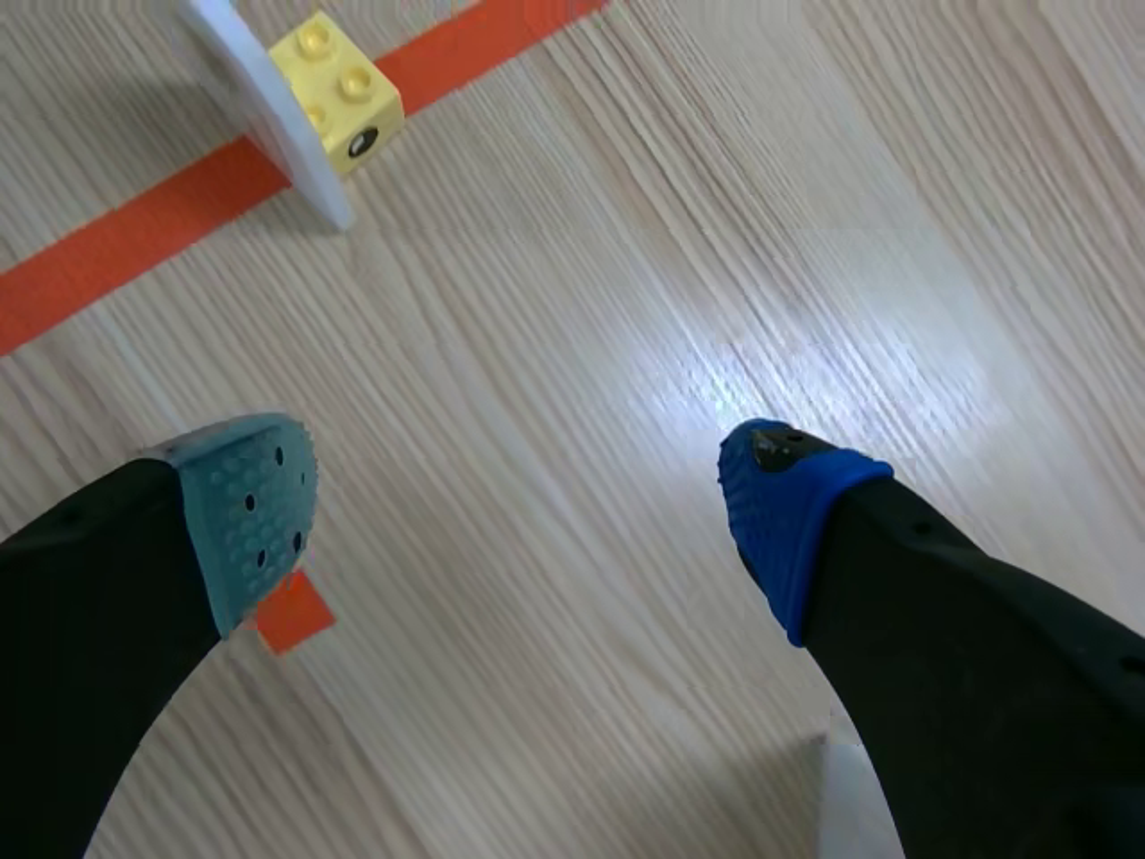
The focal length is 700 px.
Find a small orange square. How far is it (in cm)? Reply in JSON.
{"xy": [292, 616], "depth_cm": 20.6}
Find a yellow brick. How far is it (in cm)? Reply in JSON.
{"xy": [351, 102], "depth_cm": 19.1}
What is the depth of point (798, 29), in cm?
23.2
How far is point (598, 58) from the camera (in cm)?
22.3
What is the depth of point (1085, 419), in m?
0.241
